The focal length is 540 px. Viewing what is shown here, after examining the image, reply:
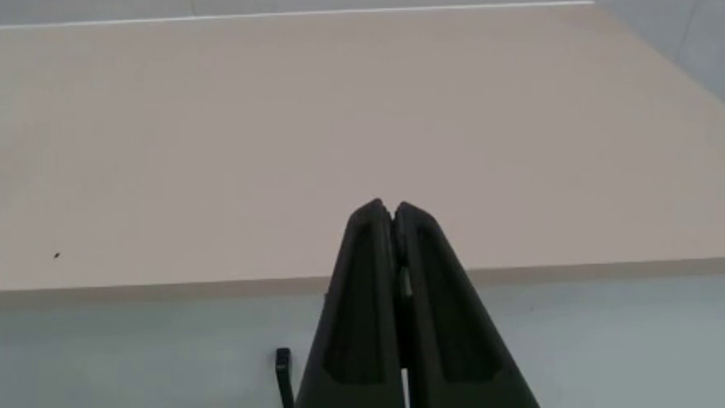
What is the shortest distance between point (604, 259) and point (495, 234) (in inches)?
3.11

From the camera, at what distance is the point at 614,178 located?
465 mm

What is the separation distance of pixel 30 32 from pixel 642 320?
0.830 m

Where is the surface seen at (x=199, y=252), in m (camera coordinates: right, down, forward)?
(-0.119, 0.036, 0.394)

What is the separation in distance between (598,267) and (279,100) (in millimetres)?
351

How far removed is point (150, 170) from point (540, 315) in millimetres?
349

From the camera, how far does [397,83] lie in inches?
23.90

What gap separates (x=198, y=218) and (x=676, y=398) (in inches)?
18.45

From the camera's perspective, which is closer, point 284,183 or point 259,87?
point 284,183

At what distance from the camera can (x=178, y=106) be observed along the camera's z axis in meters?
0.565

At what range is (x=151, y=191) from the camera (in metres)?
0.449

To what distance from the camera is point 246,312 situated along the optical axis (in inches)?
16.84

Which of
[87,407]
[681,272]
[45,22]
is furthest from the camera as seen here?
[45,22]

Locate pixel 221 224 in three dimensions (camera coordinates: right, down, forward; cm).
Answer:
(-10.9, 1.6, 41.7)

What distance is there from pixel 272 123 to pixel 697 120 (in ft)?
1.379

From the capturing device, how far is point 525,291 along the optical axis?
400 mm

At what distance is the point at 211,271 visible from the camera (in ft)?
1.251

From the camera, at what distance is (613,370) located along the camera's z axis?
1.559ft

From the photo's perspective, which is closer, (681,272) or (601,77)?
(681,272)

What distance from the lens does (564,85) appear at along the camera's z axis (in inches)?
23.77

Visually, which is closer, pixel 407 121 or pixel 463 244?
pixel 463 244

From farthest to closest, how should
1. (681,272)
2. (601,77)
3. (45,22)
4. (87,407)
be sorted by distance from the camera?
1. (45,22)
2. (601,77)
3. (87,407)
4. (681,272)

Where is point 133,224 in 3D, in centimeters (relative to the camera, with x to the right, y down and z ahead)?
(-17.8, 1.6, 41.8)
